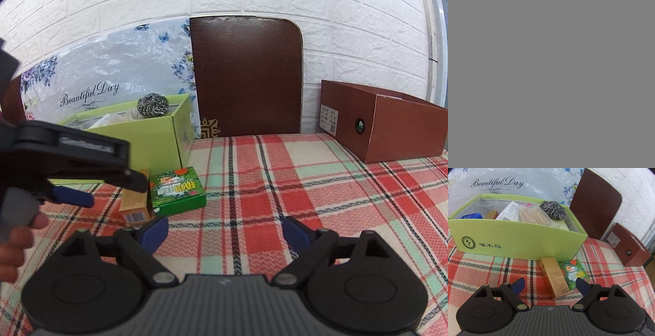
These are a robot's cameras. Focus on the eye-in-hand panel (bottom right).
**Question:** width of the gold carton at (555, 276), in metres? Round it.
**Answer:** About 0.04 m across.

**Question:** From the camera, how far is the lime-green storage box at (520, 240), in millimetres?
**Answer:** Maybe 159 mm.

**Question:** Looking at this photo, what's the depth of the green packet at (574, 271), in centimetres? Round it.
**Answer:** The camera is 20 cm from the green packet at (574, 271).

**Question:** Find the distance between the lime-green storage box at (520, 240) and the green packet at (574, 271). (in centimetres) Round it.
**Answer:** Somewhere around 13 cm.

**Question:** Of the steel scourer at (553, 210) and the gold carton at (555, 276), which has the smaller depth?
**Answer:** Looks like the gold carton.

